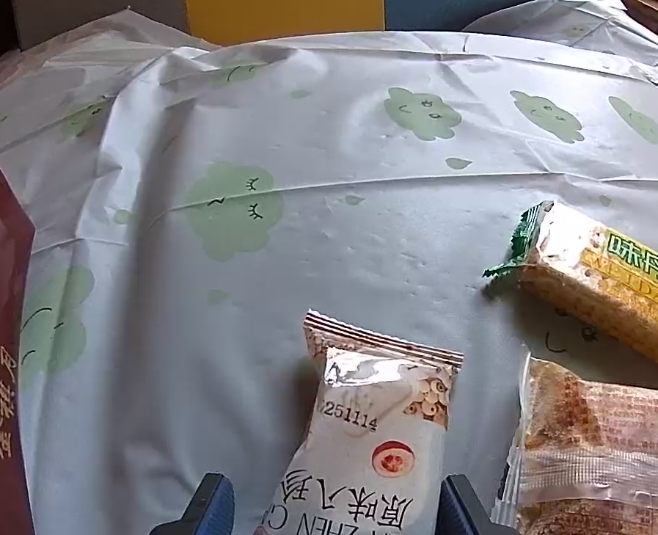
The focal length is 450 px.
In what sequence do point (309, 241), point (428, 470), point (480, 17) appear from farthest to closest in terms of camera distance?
1. point (480, 17)
2. point (309, 241)
3. point (428, 470)

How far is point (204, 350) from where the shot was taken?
0.15 metres

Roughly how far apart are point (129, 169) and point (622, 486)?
0.27m

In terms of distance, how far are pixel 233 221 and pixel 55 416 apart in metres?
0.11

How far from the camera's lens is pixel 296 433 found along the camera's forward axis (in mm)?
126

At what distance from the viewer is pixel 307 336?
0.14 meters

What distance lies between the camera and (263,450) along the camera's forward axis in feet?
0.40

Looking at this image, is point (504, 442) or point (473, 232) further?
point (473, 232)

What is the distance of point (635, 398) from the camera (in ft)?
0.35

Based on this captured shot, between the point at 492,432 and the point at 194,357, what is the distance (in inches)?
3.95

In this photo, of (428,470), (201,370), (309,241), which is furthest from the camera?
(309,241)

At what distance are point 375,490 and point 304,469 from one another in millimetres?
19

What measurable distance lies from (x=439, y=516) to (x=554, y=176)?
193 millimetres

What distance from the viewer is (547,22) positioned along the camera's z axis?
2.361 feet

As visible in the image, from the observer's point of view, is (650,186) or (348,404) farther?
(650,186)

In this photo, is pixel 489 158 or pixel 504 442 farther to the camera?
pixel 489 158

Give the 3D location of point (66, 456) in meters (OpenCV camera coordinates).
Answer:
(-0.092, 0.060, 0.126)

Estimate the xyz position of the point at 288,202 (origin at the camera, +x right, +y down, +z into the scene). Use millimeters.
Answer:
(-18, -30, 200)

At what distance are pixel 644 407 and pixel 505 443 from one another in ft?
0.15

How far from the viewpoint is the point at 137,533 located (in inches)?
4.18

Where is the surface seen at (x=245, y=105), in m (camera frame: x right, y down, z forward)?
(-0.051, -0.104, 0.269)

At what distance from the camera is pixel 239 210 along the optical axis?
0.20 meters

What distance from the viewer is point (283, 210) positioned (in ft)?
0.64
